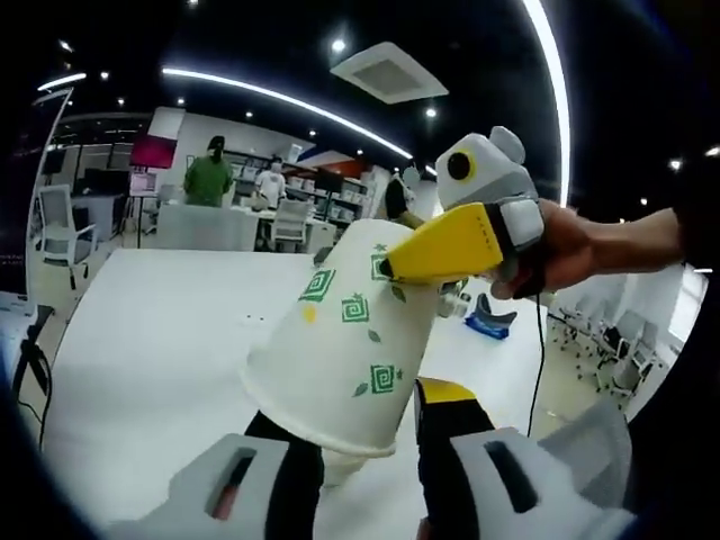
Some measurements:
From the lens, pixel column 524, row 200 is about 10.2 cm away.
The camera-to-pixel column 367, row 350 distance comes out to 6.9 cm.
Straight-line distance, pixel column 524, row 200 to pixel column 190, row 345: 51.9 cm.
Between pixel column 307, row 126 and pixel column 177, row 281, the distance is 505.1 cm.
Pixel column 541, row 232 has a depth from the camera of 10.4 cm.
